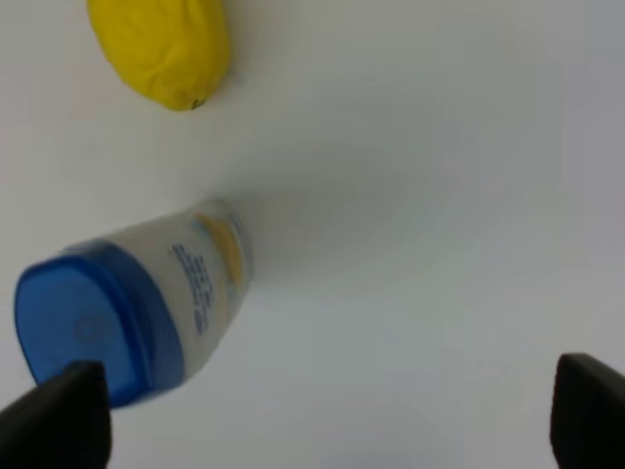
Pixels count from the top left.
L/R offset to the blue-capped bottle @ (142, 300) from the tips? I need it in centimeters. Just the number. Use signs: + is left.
5.2
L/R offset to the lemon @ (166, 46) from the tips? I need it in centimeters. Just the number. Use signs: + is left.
6.8
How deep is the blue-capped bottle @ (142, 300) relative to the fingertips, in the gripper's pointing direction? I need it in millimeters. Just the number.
48
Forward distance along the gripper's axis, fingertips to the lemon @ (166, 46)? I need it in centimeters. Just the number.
17.6
